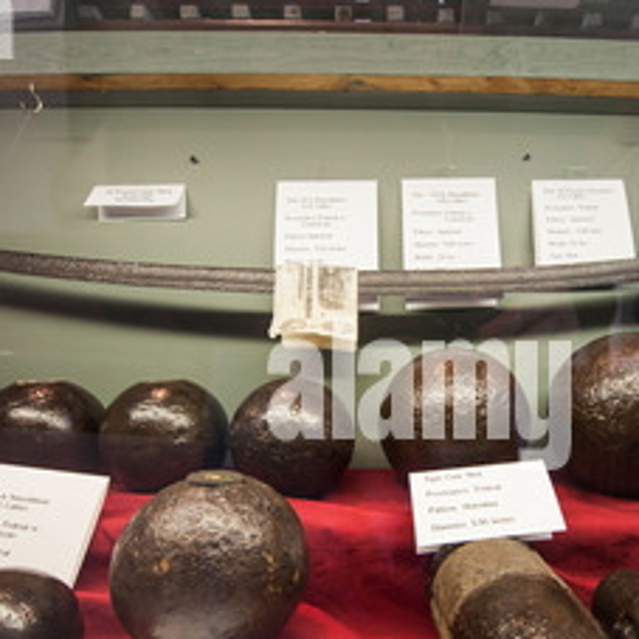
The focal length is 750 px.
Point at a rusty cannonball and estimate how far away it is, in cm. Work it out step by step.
Position in the image: (209, 570)
Opposite edges: (128, 631), (288, 505)
Apparent size = √((288 - 128)² + (631 - 505)²) = 204 px
Actual size ≈ 12.2 cm
Distance from the camera = focal length × actual size / apparent size = 750 × 12.2 / 204 = 44.9 cm
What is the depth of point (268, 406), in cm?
63.6
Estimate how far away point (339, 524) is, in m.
0.59
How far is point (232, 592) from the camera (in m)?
0.44
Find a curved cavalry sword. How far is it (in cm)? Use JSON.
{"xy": [392, 282], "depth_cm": 71.4}
